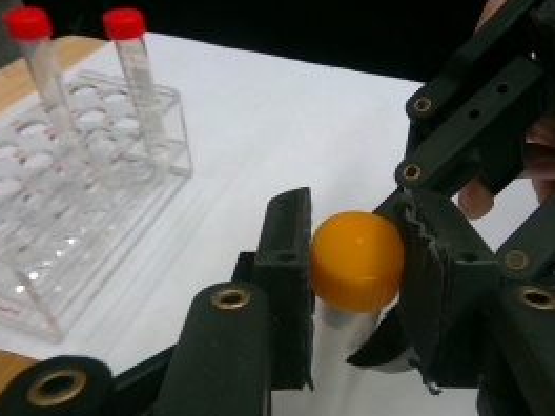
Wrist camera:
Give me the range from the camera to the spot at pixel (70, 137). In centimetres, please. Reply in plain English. The camera sees the spot at pixel (70, 137) at a depth of 27.8 centimetres.
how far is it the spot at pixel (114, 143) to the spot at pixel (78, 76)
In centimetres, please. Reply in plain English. The spot at pixel (78, 76) lies at a distance from the spot at pixel (114, 143) of about 8.6 centimetres.
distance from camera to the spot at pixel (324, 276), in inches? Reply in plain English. The estimated depth of the spot at pixel (324, 276) from the camera is 3.3 inches.
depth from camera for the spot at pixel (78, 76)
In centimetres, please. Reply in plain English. The spot at pixel (78, 76) is at a depth of 32.8 centimetres.
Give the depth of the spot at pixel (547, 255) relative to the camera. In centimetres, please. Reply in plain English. Measured from the camera, the spot at pixel (547, 255) is 10.1 centimetres away.
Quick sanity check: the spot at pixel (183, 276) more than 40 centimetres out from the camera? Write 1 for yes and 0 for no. 0
